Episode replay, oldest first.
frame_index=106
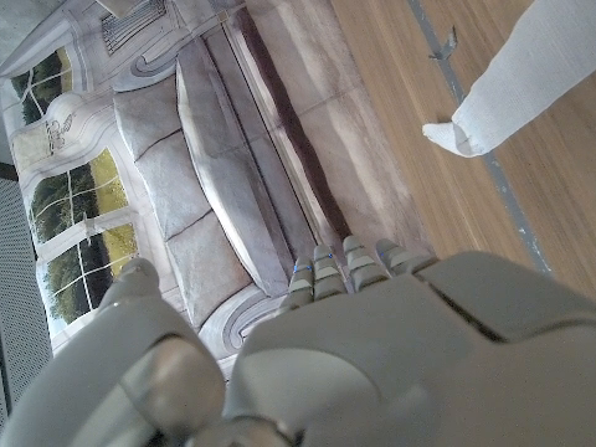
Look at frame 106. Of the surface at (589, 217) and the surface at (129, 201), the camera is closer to the surface at (589, 217).
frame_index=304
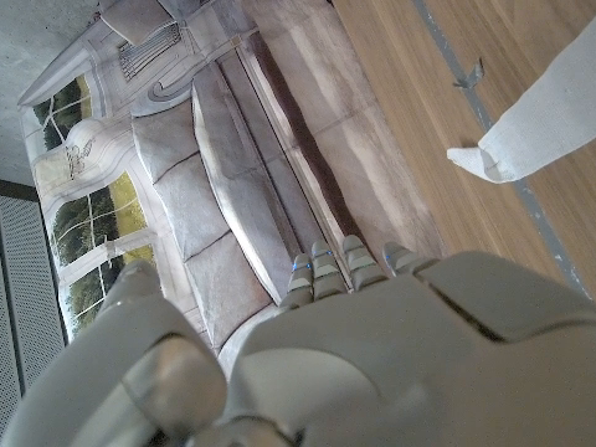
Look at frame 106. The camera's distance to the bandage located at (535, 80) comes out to 19.4cm.
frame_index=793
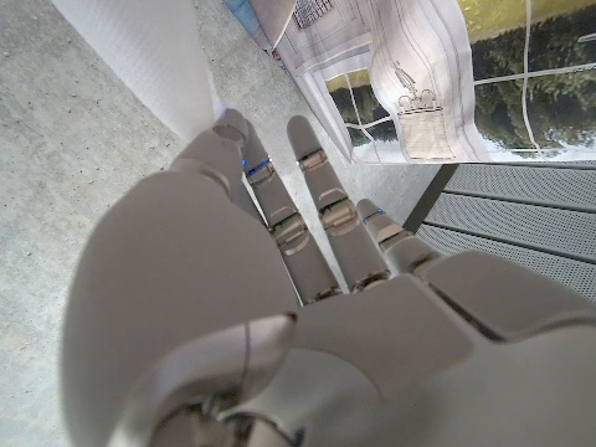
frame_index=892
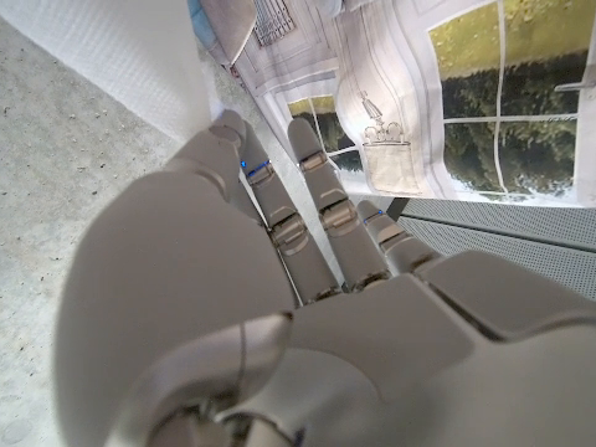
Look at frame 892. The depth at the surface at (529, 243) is 112.9cm.
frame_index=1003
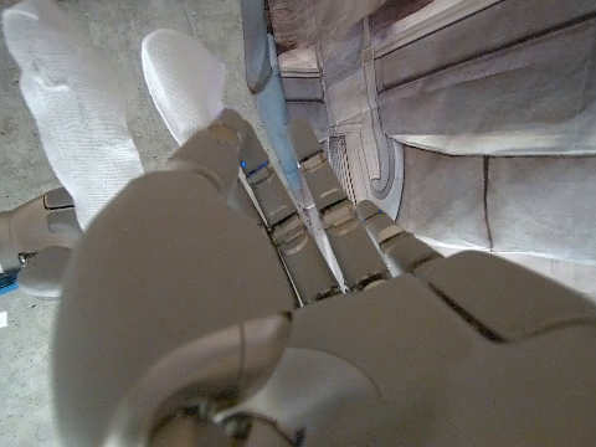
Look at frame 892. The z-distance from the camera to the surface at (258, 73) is 65.7cm.
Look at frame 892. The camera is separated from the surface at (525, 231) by 118.4cm.
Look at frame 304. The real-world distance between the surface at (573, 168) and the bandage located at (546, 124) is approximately 3.4cm.
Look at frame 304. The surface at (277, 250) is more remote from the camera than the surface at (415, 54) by 17.2cm.
